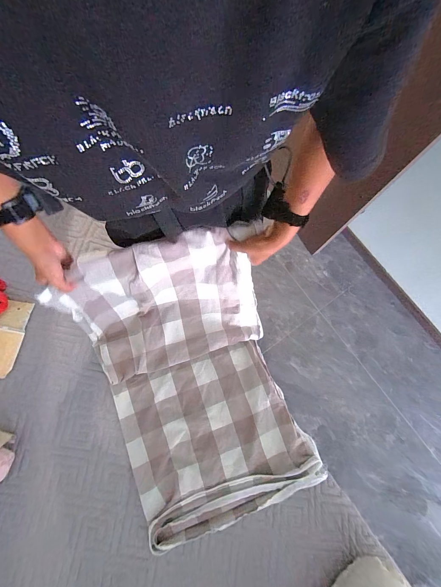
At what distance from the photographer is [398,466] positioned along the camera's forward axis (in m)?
1.18

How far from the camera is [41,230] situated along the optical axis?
453 millimetres

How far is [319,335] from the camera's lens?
4.418 feet

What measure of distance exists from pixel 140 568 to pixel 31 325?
2.107 ft

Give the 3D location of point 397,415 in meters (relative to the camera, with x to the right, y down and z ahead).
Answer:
(0.860, 0.592, 1.248)

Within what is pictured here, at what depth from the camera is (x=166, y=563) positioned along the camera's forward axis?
1.919ft

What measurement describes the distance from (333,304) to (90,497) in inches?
50.86

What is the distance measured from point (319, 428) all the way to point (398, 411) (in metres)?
0.40

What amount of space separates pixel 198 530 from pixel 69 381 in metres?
0.47

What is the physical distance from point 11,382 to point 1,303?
0.21 metres

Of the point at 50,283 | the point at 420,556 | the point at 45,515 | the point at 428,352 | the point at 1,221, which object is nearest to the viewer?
the point at 1,221

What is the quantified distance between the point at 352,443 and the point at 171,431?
0.99m

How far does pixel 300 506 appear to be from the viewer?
2.114 ft

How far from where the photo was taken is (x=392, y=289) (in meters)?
1.44

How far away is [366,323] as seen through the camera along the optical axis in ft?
4.59

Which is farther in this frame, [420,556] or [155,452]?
[420,556]

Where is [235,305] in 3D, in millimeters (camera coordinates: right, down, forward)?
(43, 33, 711)

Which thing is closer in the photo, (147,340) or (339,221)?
(147,340)

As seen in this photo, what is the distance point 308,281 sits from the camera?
1426mm

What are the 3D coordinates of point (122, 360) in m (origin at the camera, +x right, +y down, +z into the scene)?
(-0.257, 0.175, 0.674)

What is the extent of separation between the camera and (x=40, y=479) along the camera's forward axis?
0.61m

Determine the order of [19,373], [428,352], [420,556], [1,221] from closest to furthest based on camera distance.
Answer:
[1,221] → [19,373] → [420,556] → [428,352]

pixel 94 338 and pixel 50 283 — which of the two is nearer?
pixel 50 283
